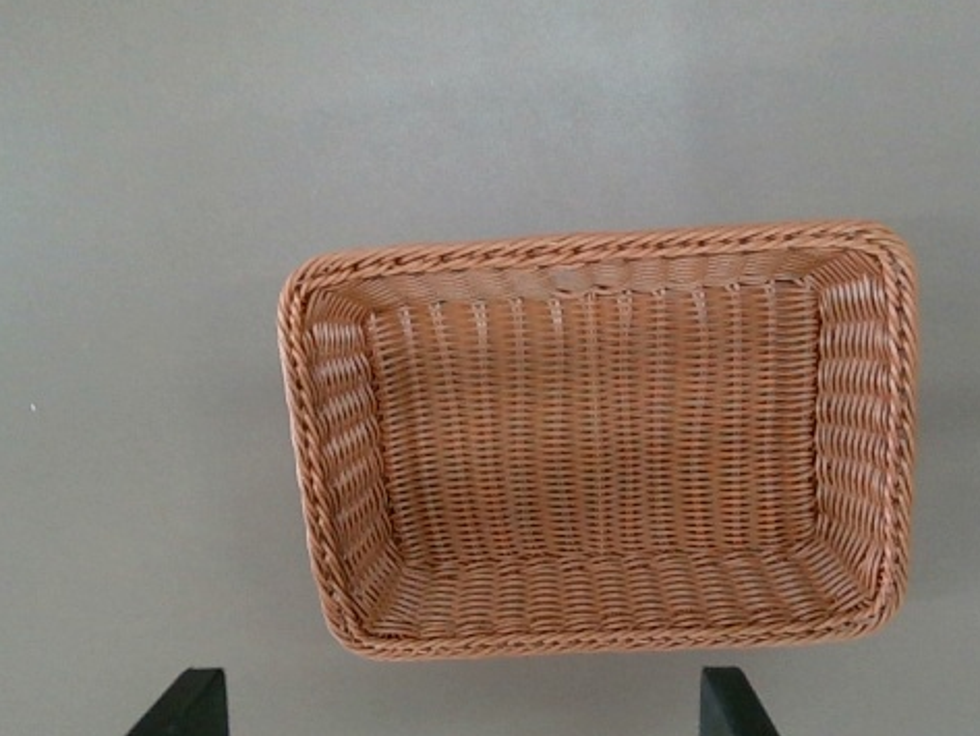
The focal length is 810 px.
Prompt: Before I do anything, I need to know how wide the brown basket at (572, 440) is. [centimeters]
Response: Maybe 23 cm.

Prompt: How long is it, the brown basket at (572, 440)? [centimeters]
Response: Roughly 33 cm at its longest.

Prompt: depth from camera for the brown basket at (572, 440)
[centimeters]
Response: Close to 50 cm.

